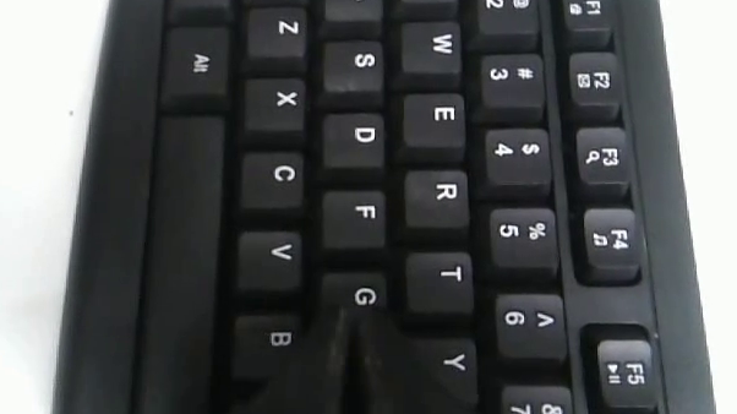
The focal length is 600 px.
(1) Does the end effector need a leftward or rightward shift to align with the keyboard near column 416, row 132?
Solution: right
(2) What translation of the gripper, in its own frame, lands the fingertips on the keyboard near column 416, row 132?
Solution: right: 1.6 cm, up: 4.1 cm, forward: 4.0 cm
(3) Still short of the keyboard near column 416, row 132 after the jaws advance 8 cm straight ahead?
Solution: no
